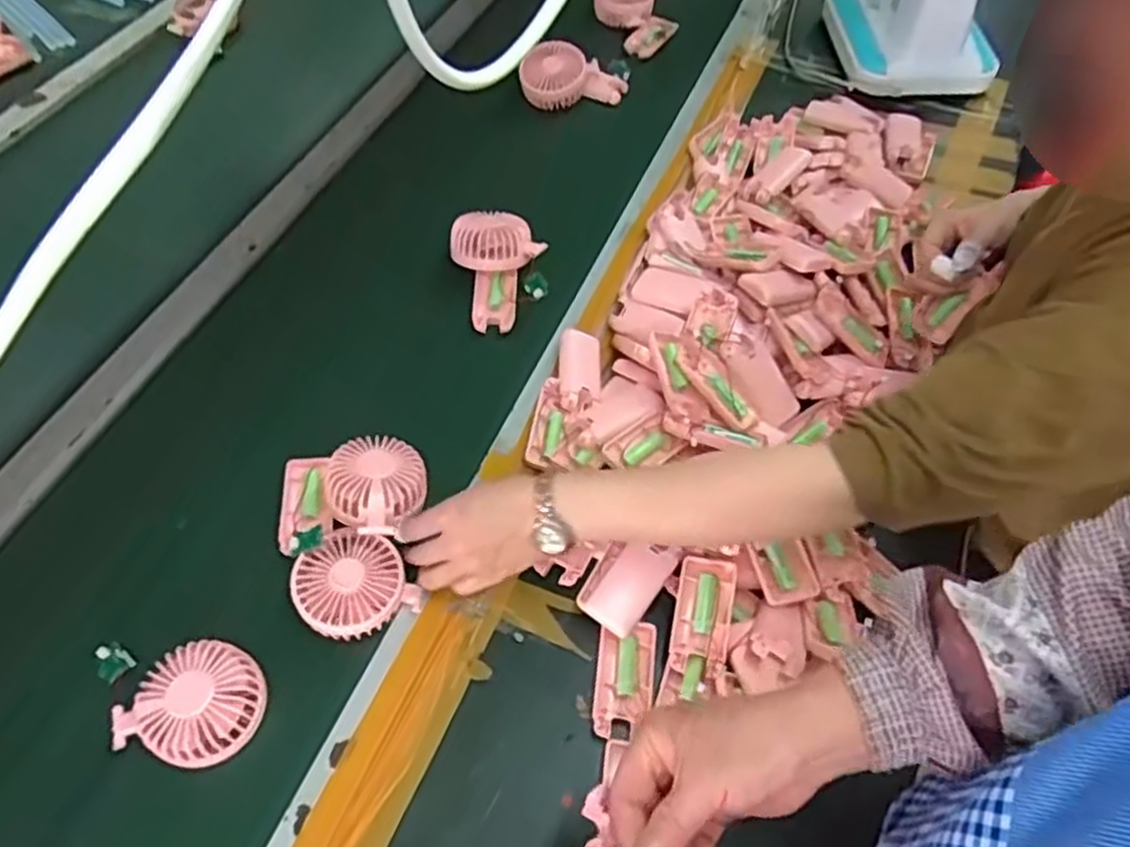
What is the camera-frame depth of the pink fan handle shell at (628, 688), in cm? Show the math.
Edge pixels: (638, 623), (628, 726)
Physical span across the line of sight ≈ 8.5 cm
Span in the image = √((638 - 628)² + (726 - 623)²) = 103 px
Focal length ≈ 770 px
Depth = focal length × physical span / span in the image = 770 × 8.5 / 103 = 63.5 cm
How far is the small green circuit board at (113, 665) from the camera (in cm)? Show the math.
Edge pixels: (97, 676), (130, 652)
Physical span across the line of sight ≈ 3.2 cm
Span in the image = √((130 - 97)² + (676 - 652)²) = 41 px
Depth = focal length × physical span / span in the image = 770 × 3.2 / 41 = 60.1 cm
